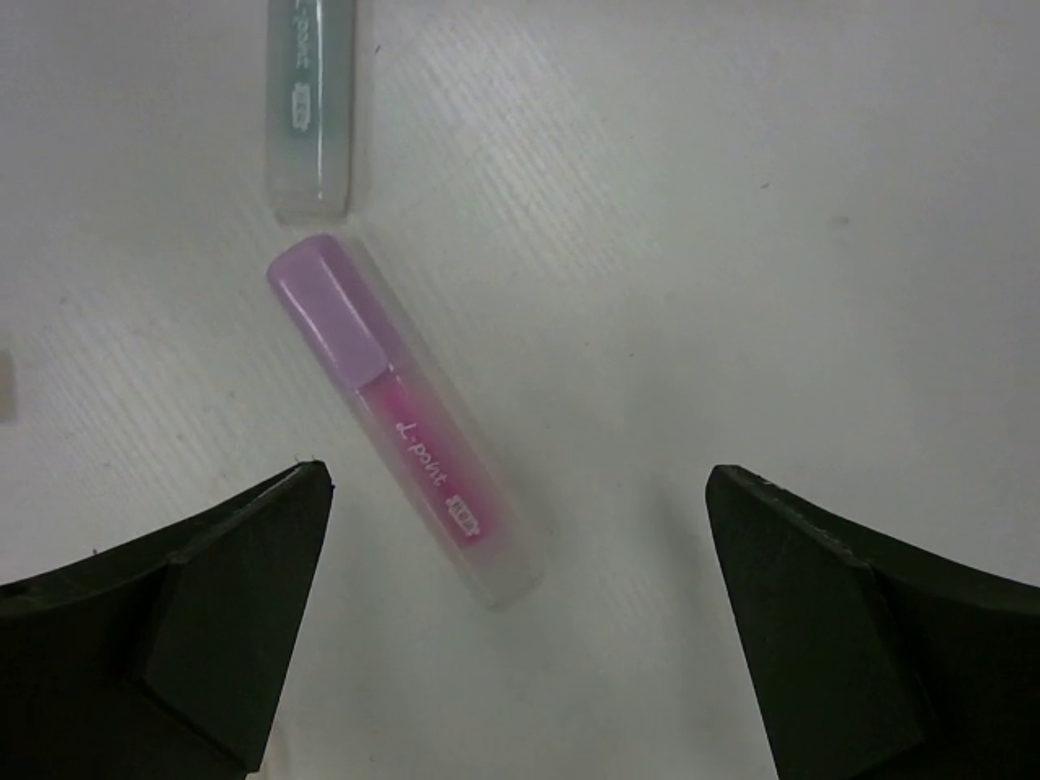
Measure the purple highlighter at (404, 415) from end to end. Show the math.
Actual size ≈ 12.7 cm
Edge pixels: (294, 246), (518, 592)
Size in pixels = sqrt((518 - 294)^2 + (592 - 246)^2) = 412 px
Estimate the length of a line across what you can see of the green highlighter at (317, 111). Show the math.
Actual size ≈ 2.6 cm
Edge pixels: (266, 110), (350, 112)
Size in pixels = sqrt((350 - 266)^2 + (112 - 110)^2) = 84 px
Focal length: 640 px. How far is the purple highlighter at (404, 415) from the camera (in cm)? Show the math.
Depth = focal length * actual size / size in pixels = 640 * 12.7 / 412 = 19.7 cm
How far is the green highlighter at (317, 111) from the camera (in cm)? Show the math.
Depth = focal length * actual size / size in pixels = 640 * 2.6 / 84 = 19.8 cm
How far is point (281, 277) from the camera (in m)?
0.195
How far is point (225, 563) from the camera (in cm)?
9.9
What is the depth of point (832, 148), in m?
0.198
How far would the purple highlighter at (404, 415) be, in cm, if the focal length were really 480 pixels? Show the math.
Depth = focal length * actual size / size in pixels = 480 * 12.7 / 412 = 14.8 cm
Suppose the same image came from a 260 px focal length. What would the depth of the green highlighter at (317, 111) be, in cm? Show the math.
Depth = focal length * actual size / size in pixels = 260 * 2.6 / 84 = 8.0 cm
